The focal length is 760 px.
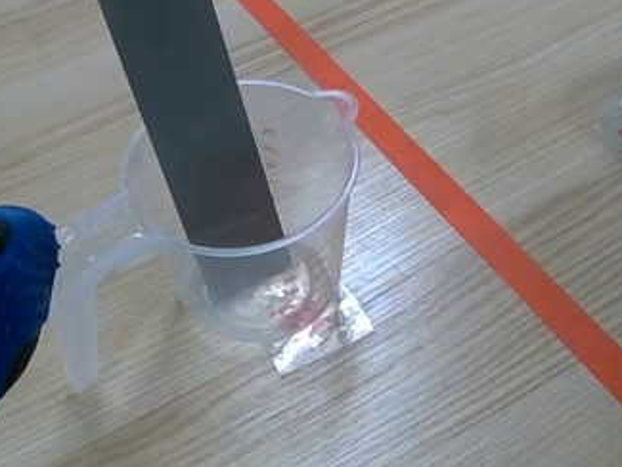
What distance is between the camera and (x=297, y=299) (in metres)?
0.305

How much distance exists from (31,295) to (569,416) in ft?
0.856

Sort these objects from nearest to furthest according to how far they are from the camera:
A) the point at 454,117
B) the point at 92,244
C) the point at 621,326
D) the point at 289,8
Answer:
the point at 92,244
the point at 621,326
the point at 454,117
the point at 289,8

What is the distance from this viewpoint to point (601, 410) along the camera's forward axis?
0.313 m

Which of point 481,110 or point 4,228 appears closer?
point 4,228

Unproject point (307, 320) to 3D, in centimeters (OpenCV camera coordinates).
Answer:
(-0.2, 3.8, 33.0)

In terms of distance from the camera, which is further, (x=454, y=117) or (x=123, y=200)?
(x=454, y=117)

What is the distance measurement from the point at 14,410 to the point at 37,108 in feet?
0.655

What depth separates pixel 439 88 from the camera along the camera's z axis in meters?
0.442

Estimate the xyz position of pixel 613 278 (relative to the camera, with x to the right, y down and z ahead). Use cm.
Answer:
(14.1, 2.1, 35.4)

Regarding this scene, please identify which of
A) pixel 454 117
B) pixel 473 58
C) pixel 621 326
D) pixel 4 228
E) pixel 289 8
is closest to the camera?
pixel 4 228

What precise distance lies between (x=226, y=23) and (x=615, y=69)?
240mm

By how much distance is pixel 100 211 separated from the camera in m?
0.278

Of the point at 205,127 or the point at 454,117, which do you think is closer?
the point at 205,127

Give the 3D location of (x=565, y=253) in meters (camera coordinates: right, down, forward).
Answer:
(0.122, 0.010, 0.364)

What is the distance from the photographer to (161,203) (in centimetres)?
31.8

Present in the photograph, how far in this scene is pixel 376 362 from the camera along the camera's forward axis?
330 mm

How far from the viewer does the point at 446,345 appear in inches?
13.18

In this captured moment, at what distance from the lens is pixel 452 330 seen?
340 mm

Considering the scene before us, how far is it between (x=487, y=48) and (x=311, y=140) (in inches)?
7.57

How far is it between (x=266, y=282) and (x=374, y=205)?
0.120 m

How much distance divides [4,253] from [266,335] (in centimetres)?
23.4

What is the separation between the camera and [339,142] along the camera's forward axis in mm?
307
